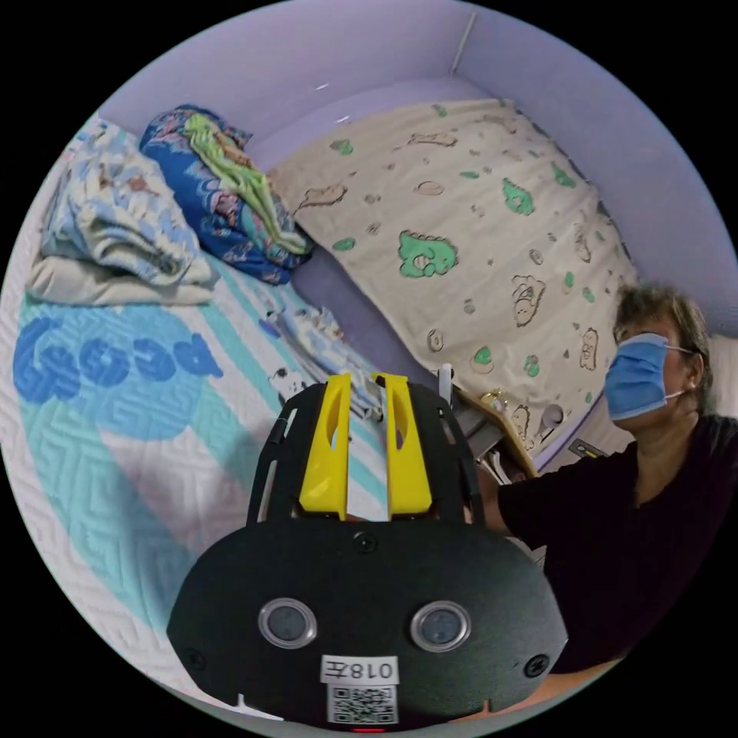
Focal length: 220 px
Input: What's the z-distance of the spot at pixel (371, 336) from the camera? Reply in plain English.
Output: Looks like 789mm.
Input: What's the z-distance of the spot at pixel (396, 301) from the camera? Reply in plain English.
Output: Looks like 680mm.
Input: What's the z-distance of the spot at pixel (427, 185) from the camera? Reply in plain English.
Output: Looks like 608mm.
